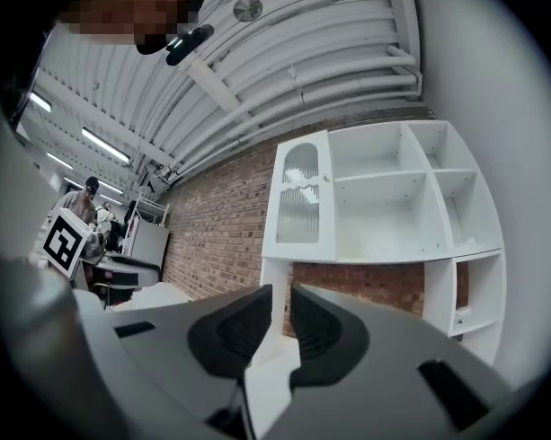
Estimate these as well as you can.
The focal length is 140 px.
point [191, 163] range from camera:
1.88 meters
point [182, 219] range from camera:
1.92 meters
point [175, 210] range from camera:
2.22 meters
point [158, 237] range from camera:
1.76 meters
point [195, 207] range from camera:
1.77 meters
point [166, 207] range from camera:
2.31 meters
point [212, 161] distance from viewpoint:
1.94 meters
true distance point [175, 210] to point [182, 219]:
0.52 meters
